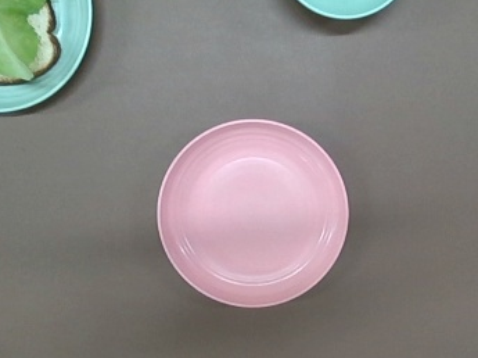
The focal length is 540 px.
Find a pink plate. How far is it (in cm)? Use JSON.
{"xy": [252, 199], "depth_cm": 57.5}
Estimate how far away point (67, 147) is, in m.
0.553
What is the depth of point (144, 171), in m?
0.564
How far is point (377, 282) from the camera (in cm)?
60.5
